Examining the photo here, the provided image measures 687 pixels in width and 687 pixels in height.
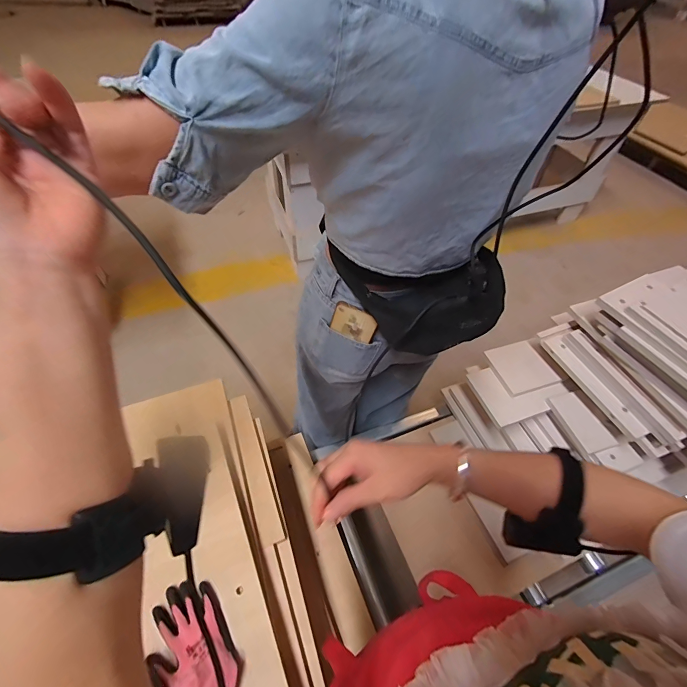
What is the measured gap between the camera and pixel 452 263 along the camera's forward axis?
21.13 inches

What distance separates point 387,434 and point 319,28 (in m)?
1.050

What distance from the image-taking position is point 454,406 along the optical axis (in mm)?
1154

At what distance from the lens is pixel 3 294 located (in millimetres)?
172

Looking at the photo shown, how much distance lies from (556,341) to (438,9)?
844 mm

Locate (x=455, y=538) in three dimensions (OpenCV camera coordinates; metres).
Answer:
(0.295, 0.512, 0.962)

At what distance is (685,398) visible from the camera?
72.9 cm

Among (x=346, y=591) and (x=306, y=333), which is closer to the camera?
(x=306, y=333)

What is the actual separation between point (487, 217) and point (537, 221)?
8.084 ft

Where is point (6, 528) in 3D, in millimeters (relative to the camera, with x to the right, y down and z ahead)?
(-154, 85, 168)

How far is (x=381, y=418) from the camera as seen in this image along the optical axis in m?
1.160

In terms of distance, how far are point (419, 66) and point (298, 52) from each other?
10.1 centimetres

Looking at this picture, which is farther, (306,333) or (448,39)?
(306,333)

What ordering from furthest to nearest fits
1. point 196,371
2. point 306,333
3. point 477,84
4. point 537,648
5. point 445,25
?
point 196,371, point 306,333, point 477,84, point 445,25, point 537,648

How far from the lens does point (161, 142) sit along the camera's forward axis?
11.90 inches

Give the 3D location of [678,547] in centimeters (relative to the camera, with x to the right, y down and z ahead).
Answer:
(23.5, 14.3, 25.7)

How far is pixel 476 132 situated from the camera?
37.0 centimetres

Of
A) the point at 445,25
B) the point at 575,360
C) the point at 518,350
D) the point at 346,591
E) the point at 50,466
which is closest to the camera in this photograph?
the point at 50,466

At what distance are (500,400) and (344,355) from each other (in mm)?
479

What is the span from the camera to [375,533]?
125.1cm

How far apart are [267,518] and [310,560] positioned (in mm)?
184

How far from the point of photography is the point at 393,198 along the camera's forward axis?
41.7 cm

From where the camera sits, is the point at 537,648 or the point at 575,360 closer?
the point at 537,648
